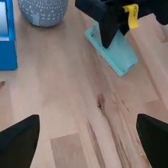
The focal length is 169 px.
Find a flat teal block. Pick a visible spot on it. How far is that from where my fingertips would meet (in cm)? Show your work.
Where the fingertips would meet: at (92, 122), depth ≈ 10.9 cm
Flat teal block: at (111, 46), depth ≈ 32.4 cm
Ahead = object depth - fingertip depth = 32.4 - 10.9 = 21.5 cm
Right of the fingertips ≈ 5.8 cm
Down from the fingertips ≈ -11.0 cm
Total distance = √(ahead² + right² + down²) = √(21.5² + 5.8² + (-11.0)²) = 24.8 cm
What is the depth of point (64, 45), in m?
0.329
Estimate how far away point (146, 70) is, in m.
0.349
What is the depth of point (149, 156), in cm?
9.3
